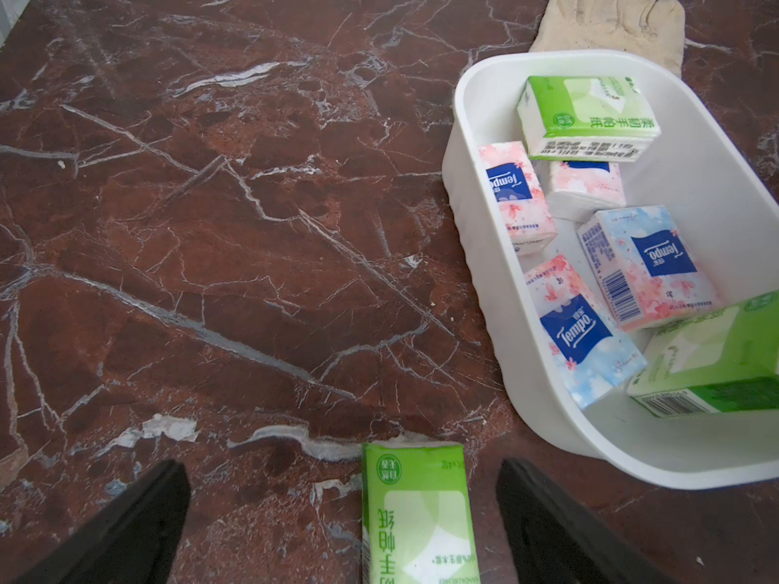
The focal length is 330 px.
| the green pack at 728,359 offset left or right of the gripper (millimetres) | right 181 |
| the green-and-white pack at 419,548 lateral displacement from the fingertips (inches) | right 1.4 |
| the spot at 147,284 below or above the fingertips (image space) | above |
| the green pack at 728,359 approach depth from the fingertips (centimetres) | 6.0 |
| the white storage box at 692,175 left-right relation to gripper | right |
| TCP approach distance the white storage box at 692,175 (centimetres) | 16.2 |
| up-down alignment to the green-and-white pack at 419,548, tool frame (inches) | down 3.0 |
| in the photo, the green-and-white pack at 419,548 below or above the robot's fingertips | below |
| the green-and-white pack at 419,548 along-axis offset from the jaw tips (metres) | 0.020 |
